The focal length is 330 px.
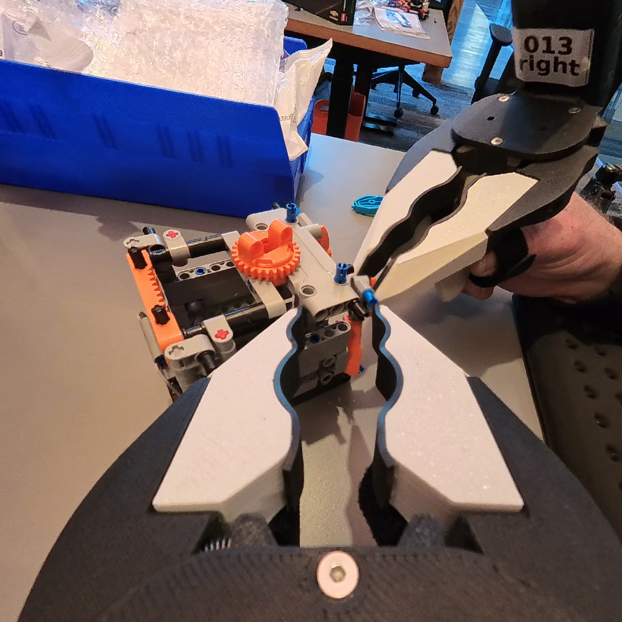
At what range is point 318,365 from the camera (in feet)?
0.557

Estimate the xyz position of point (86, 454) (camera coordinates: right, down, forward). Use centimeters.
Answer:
(-11.9, 7.9, 18.3)

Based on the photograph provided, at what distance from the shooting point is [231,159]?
0.297 meters

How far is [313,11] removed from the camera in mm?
1378

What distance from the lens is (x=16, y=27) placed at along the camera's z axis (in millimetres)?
336

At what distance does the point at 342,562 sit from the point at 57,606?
0.043 m

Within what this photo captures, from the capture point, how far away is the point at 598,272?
0.688 feet

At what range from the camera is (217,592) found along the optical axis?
0.045 meters

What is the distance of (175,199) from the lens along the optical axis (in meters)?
0.337

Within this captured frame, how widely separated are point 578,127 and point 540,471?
0.186m

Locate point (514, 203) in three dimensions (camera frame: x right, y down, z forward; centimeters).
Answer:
(9.9, -5.0, 15.7)

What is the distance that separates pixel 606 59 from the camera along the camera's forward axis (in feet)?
0.535

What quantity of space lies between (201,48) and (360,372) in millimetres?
284

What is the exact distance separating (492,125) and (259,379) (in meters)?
0.195

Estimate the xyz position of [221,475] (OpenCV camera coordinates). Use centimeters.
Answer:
(-1.8, 3.4, 6.6)

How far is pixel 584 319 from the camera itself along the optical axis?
0.254 metres

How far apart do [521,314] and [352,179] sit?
0.257 metres

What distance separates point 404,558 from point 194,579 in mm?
31
